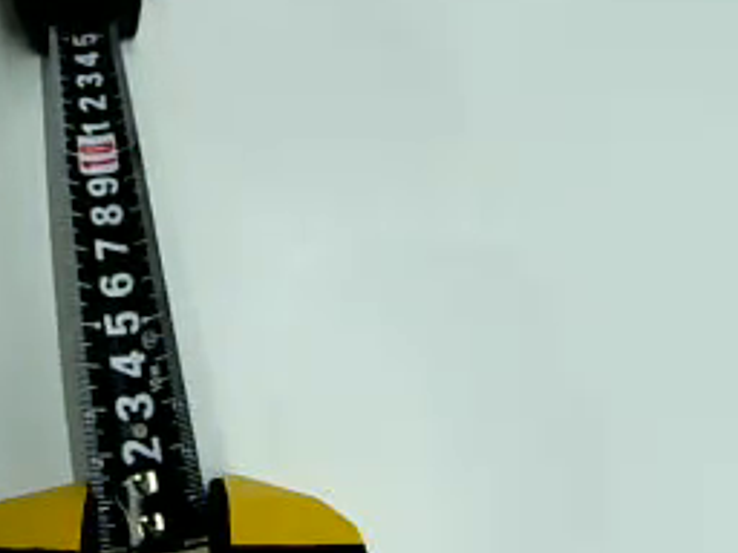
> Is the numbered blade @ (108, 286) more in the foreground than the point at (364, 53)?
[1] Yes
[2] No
1
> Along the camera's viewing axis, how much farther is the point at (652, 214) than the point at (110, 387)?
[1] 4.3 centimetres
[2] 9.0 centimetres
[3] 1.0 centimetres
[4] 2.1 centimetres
2
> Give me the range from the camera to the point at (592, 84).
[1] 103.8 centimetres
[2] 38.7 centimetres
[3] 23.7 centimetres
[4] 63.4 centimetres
3
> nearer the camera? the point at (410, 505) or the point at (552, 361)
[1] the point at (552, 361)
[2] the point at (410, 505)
2
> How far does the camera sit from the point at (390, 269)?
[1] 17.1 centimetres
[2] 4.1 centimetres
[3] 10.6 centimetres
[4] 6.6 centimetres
1
